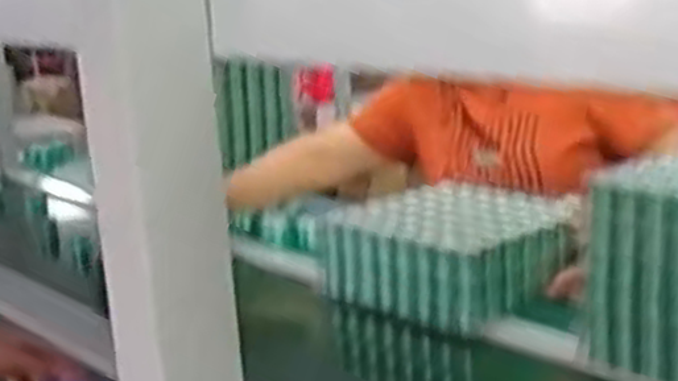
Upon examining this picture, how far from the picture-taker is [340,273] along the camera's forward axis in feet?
4.731

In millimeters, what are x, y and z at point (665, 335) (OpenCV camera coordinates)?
(359, 160, 1087)

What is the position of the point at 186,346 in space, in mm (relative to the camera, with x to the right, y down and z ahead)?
(-60, 62, 400)

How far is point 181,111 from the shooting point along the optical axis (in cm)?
38.1

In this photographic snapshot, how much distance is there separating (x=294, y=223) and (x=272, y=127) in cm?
34.4

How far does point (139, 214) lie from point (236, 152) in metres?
1.664

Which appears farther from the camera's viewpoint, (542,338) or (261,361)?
(261,361)

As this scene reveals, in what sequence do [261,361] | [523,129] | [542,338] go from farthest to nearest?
[261,361], [523,129], [542,338]

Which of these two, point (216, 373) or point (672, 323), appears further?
point (672, 323)

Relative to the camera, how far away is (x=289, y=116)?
213.4cm

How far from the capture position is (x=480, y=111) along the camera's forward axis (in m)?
1.690

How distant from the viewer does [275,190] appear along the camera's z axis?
1.854 m

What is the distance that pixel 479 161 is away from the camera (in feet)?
5.580

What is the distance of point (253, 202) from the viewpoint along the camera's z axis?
1.837 metres

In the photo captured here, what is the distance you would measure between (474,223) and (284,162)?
1.825 feet

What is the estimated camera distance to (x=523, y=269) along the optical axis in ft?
4.412

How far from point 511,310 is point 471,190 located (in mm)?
270

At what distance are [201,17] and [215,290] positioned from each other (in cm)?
10.6

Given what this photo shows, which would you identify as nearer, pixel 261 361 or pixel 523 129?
pixel 523 129

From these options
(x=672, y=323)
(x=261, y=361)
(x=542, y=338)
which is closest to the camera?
(x=672, y=323)

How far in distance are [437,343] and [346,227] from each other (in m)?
0.217

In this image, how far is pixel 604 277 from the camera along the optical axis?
1.142 m

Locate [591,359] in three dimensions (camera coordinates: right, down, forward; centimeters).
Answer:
(29.5, 19.7, 115.6)
